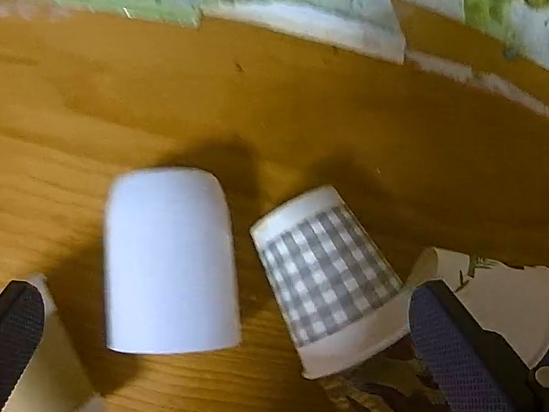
[request] If a scanner read the photo column by column starting from the left, which would it reach first: the grey-and-white checked paper cup at (342, 298) or the plain white cup at (171, 275)?
[reply] the plain white cup
[request] If a card slides sideways across the lens and the plain white cup at (171, 275) is still visible after the grey-and-white checked paper cup at (342, 298) is hidden, which side did the card come from, right or left?
[reply] right
